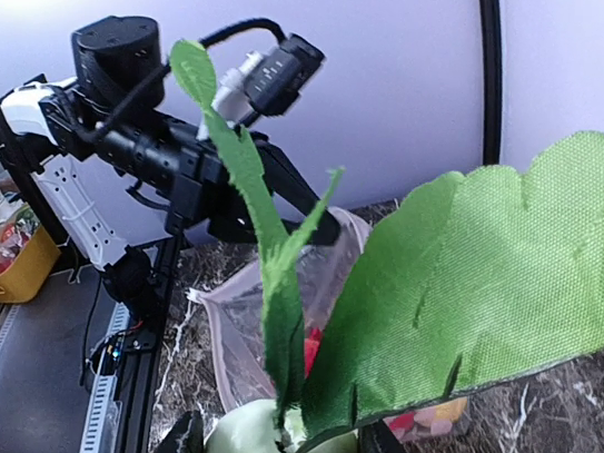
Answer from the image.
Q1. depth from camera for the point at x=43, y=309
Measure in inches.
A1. The point at x=43, y=309 sits about 28.7 in away.

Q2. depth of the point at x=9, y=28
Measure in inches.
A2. Looks like 20.1 in.

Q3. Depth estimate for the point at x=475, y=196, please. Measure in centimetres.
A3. I'd say 6.1 cm.

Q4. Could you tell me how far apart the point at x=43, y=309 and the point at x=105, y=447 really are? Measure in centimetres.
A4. 43.6 cm

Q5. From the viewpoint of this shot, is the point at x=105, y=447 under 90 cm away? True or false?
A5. True.

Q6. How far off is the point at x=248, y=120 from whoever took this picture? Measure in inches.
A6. About 9.8 in.

